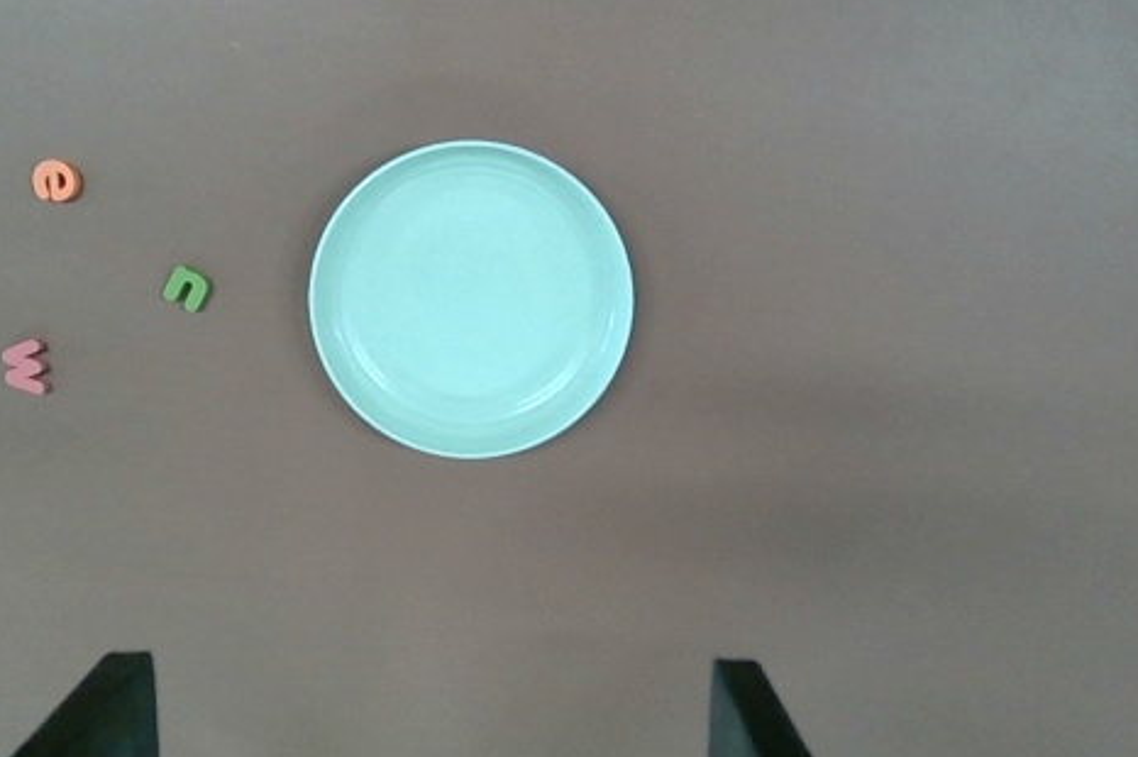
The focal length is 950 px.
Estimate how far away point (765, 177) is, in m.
0.59
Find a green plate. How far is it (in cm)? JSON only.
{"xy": [472, 299], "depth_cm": 59.7}
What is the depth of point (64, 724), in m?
0.12
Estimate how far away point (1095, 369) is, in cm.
62.0
